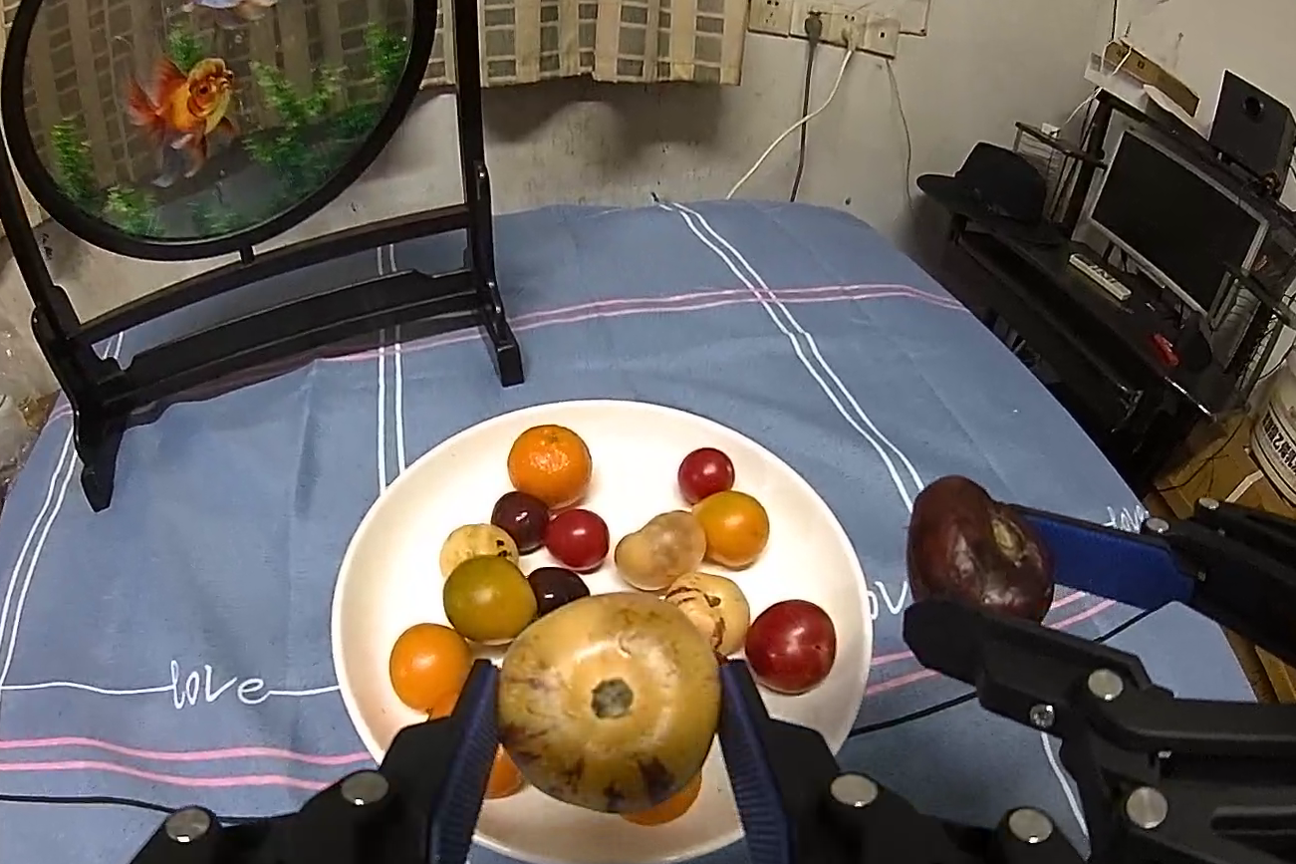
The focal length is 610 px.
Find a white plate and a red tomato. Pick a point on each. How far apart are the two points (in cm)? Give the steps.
White plate: pixel (388, 583), depth ~ 29.0 cm
Red tomato: pixel (576, 534), depth ~ 29.8 cm
Difference in the image plane ~ 9.7 cm
Depth difference = 29.8 - 29.0 = 0.8 cm
Total distance = sqrt(difference in the image plane**2 + depth difference**2) = sqrt(9.7**2 + 0.8**2) = 9.7 cm
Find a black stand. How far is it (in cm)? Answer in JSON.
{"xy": [111, 395], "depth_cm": 36.2}
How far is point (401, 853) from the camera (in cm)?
6.8
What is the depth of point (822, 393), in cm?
40.5
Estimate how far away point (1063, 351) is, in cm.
81.9
